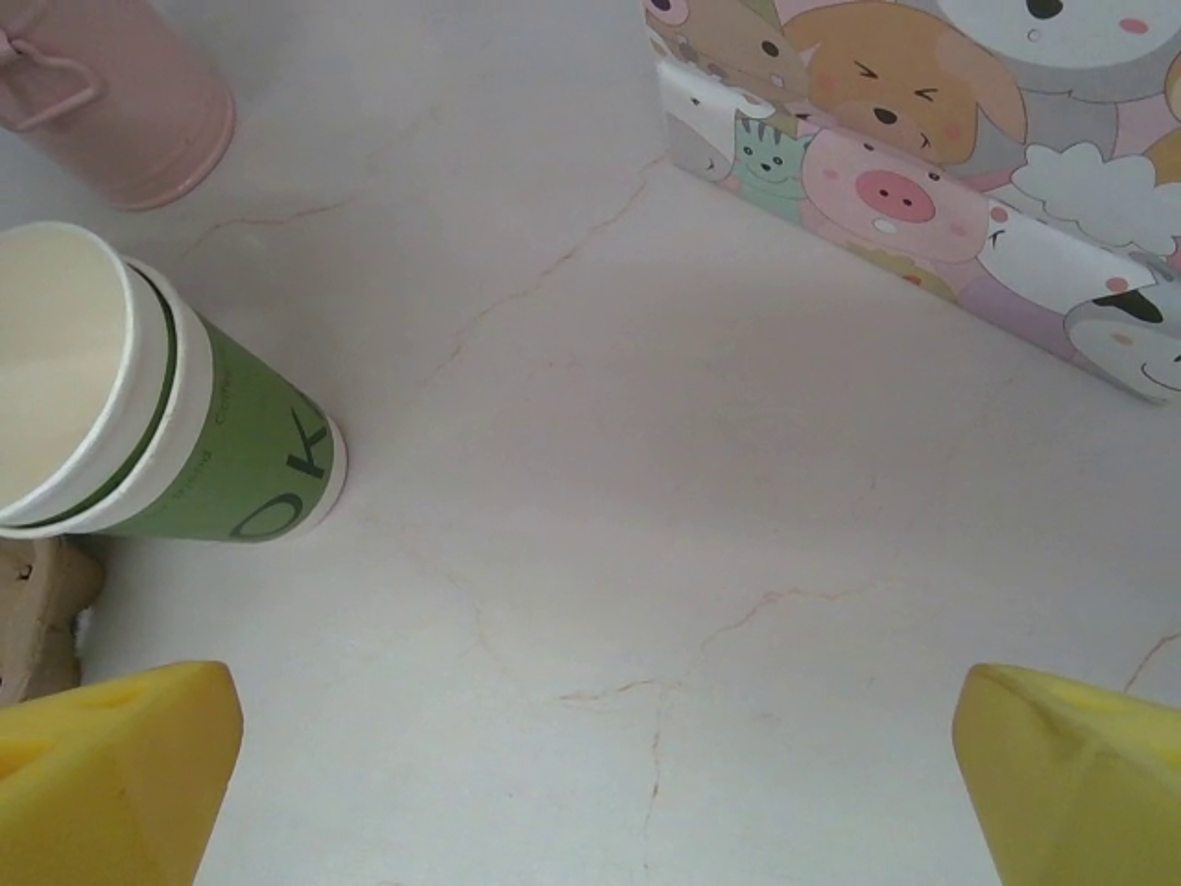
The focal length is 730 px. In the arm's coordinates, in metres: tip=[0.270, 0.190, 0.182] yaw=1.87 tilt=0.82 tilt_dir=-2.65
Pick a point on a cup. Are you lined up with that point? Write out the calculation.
Cup: pixel (203, 462)
Spot straight below the gripper: (694, 698)
Gap right in the picture ≈ -0.142 m
Gap up in the picture ≈ 0.068 m
Picture right, in the arm's axes = (cos(yaw), sin(yaw)) = (cos(1.87), sin(1.87)) = (-0.295, 0.956)
Picture up, in the arm's axes = (-sin(yaw), cos(yaw)) = (-0.956, -0.295)
Move = gap right × picture right + gap up × picture up = -0.142 × (-0.295, 0.956) + 0.068 × (-0.956, -0.295) = (-0.023, -0.156) m
New position = tip + move = (0.270, 0.190) + (-0.023, -0.156) = (0.247, 0.034) m
Length of the move = √((-0.023)² + (-0.156)²) = 0.158 m
Lined up (within 0.02 m)? 0.158 ≥ 0.02, so no
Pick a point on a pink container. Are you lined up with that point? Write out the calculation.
Pink container: pixel (111, 93)
Spot straight below the gripper: (694, 698)
Gap right in the picture ≈ -0.243 m
Gap up in the picture ≈ 0.253 m
Picture right, in the arm's axes = (cos(yaw), sin(yaw)) = (cos(1.87), sin(1.87)) = (-0.295, 0.956)
Picture up, in the arm's axes = (-sin(yaw), cos(yaw)) = (-0.956, -0.295)
Move = gap right × picture right + gap up × picture up = -0.243 × (-0.295, 0.956) + 0.253 × (-0.956, -0.295) = (-0.170, -0.307) m
New position = tip + move = (0.270, 0.190) + (-0.170, -0.307) = (0.100, -0.117) m
Length of the move = √((-0.170)² + (-0.307)²) = 0.351 m
Lined up (within 0.02 m)? 0.351 ≥ 0.02, so no
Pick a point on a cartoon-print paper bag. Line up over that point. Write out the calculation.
Cartoon-print paper bag: pixel (923, 167)
Spot straight below the gripper: (694, 698)
Gap right in the picture ≈ 0.083 m
Gap up in the picture ≈ 0.157 m
Picture right, in the arm's axes = (cos(yaw), sin(yaw)) = (cos(1.87), sin(1.87)) = (-0.295, 0.956)
Picture up, in the arm's axes = (-sin(yaw), cos(yaw)) = (-0.956, -0.295)
Move = gap right × picture right + gap up × picture up = 0.083 × (-0.295, 0.956) + 0.157 × (-0.956, -0.295) = (-0.175, 0.033) m
New position = tip + move = (0.270, 0.190) + (-0.175, 0.033) = (0.095, 0.223) m
Length of the move = √((-0.175)² + 0.033²) = 0.178 m
Lined up before the move (within 0.02 m)? 0.178 ≥ 0.02, so no
